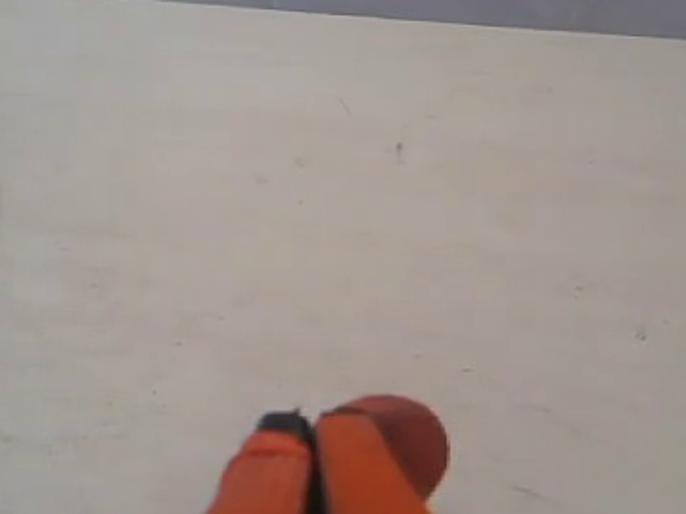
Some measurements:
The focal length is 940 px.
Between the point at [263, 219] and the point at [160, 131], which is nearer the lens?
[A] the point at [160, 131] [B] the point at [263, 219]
B
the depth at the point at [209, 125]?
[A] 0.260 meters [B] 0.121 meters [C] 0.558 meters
C
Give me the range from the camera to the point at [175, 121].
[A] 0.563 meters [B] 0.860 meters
A
